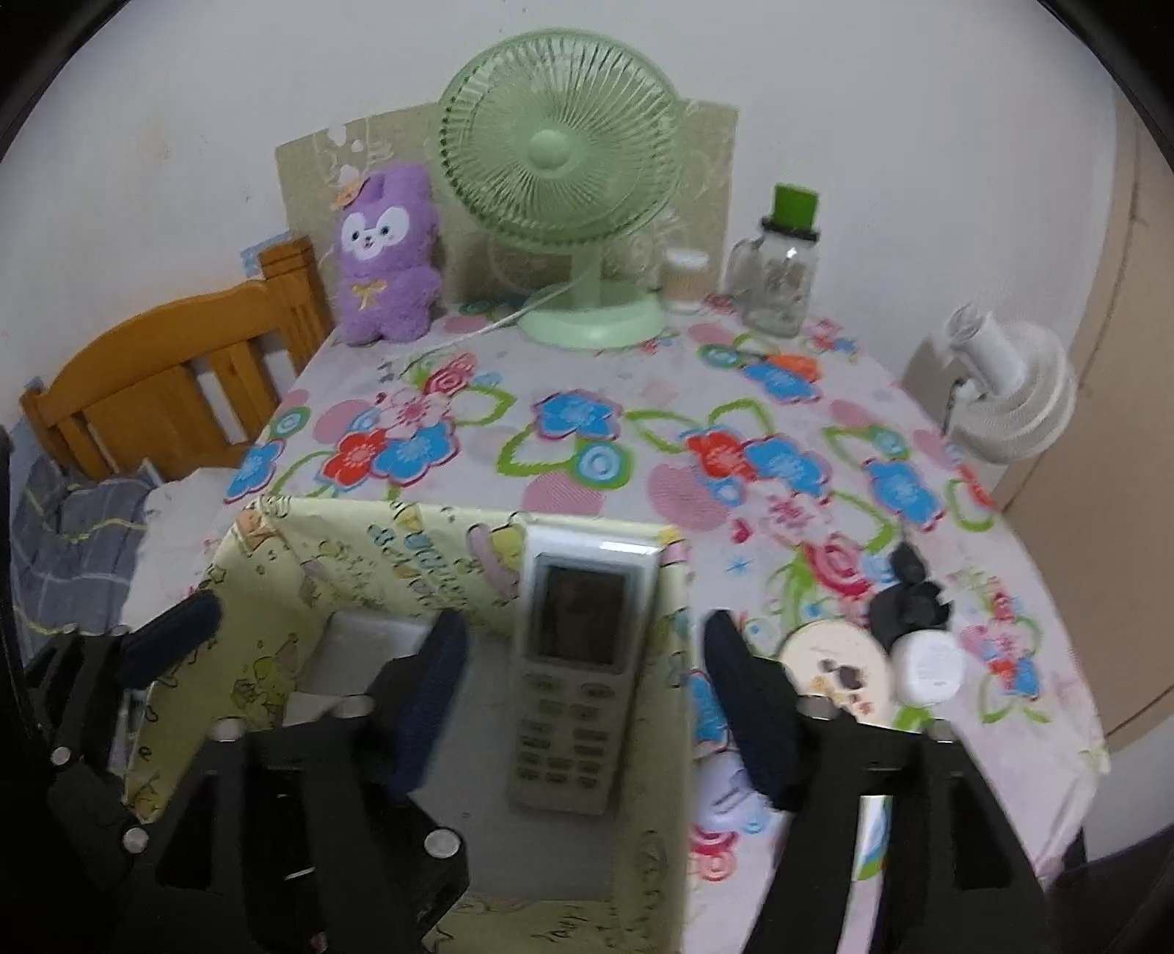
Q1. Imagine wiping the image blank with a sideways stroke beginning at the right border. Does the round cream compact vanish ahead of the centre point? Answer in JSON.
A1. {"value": "yes"}

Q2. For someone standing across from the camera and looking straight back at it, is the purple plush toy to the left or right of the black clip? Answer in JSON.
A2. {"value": "right"}

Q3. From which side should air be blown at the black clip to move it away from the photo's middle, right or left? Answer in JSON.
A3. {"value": "left"}

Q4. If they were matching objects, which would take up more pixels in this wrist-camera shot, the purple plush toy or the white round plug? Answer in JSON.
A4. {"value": "the white round plug"}

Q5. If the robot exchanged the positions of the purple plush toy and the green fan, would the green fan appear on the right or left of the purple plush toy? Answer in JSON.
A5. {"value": "left"}

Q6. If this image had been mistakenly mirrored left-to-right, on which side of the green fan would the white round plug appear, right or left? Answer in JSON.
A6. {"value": "left"}

